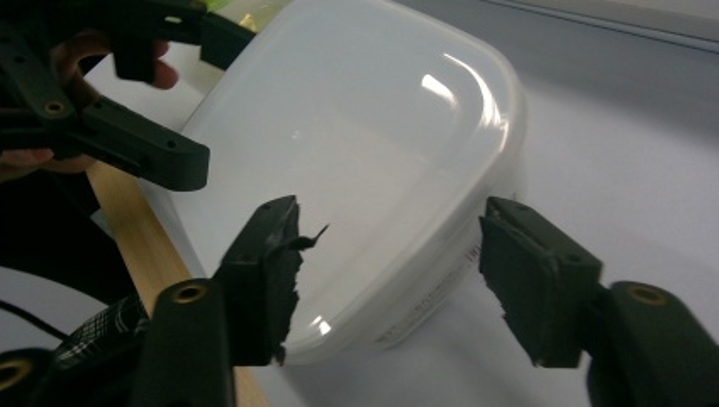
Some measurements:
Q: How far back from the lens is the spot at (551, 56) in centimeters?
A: 19.0 cm
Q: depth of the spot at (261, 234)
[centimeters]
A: 7.6 cm
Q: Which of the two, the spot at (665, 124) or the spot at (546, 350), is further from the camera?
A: the spot at (665, 124)
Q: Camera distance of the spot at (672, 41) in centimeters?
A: 16.6 cm
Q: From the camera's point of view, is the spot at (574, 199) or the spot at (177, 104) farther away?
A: the spot at (177, 104)
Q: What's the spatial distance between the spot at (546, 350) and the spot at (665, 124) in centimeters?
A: 13.6 cm
